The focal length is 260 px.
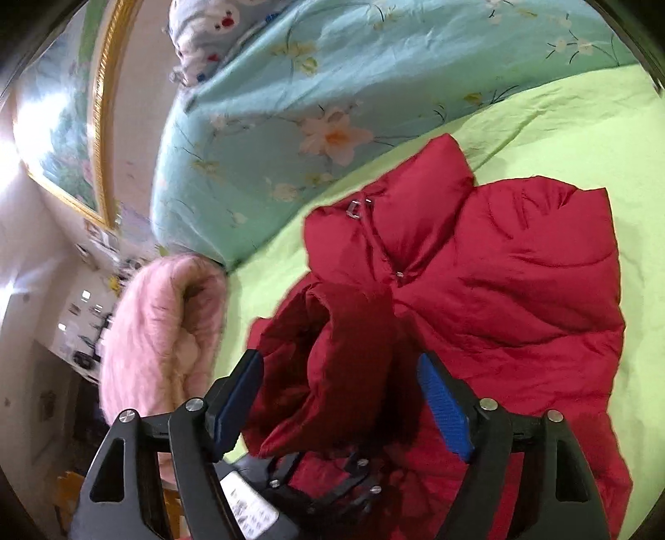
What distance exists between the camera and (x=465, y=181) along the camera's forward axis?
0.716ft

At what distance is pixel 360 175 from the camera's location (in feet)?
1.223

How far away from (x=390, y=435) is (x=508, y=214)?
0.650 feet

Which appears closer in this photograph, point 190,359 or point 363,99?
point 363,99

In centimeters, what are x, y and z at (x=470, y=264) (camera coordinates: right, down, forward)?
(9.0, -1.2, 15.4)

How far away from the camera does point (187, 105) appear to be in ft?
0.946

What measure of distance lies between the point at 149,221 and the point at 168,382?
3.076 feet

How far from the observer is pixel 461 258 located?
214mm

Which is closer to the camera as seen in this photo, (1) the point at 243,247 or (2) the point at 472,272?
(2) the point at 472,272

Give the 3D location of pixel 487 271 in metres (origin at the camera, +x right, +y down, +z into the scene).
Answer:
(0.095, -0.007, 0.141)

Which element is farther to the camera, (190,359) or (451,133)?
(190,359)

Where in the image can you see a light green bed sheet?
[561, 125]

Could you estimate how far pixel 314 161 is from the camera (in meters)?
0.370

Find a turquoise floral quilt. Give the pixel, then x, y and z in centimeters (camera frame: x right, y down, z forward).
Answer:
[290,103], at (-6.0, -23.5, 27.3)

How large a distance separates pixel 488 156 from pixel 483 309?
0.670 ft

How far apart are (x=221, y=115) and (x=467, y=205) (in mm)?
357

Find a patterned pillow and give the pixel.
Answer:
[208,29]

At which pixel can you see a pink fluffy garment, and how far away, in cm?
(157, 332), 55.4 cm

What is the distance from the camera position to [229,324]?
2.272 feet

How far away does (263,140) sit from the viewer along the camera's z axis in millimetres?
336

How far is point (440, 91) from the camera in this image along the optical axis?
224mm
